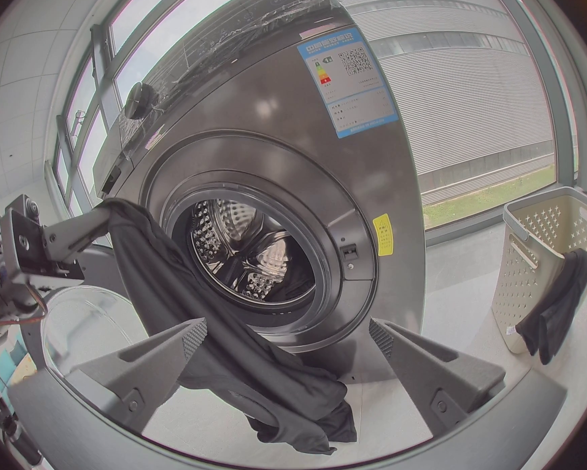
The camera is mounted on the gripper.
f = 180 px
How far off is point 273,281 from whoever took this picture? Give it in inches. I'd estimate 23.2in.
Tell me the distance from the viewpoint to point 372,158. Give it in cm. Somewhere near 16.2cm.
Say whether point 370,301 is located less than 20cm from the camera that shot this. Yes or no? No.
